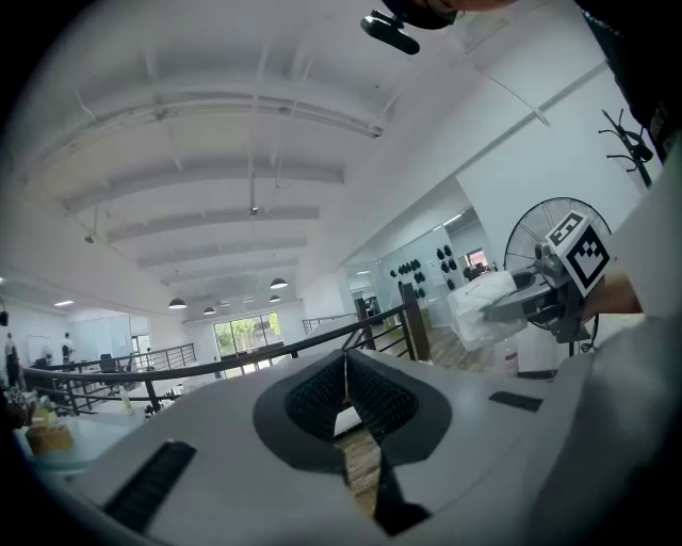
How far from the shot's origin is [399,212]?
197.4cm

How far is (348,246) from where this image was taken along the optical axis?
3175 millimetres

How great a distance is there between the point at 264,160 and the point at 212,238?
110.09 inches

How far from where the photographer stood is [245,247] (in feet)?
14.62

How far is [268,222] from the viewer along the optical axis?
3850mm

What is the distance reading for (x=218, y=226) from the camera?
3.26 metres

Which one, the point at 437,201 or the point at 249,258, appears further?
the point at 249,258

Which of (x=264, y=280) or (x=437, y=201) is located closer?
(x=437, y=201)

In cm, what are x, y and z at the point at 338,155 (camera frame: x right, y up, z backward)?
(-7.2, 205.0, -244.2)

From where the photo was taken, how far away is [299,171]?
252.2cm

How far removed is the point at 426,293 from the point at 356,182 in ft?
10.23

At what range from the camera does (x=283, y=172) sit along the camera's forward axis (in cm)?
239.9

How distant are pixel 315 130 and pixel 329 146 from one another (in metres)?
0.40

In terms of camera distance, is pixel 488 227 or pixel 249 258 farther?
pixel 249 258

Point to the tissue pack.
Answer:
(486, 306)

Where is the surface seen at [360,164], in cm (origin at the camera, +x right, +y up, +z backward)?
(31.1, 184.0, -243.5)

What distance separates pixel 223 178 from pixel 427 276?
15.214 feet

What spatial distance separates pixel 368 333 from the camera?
309.7 cm
